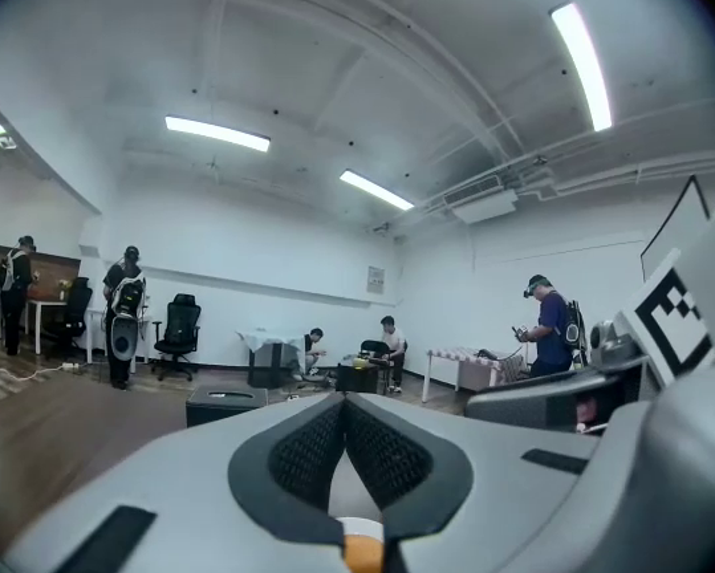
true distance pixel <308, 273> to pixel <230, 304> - 1.53 meters.
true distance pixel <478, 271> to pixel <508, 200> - 1.32 meters.
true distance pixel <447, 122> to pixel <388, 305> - 3.73 meters.
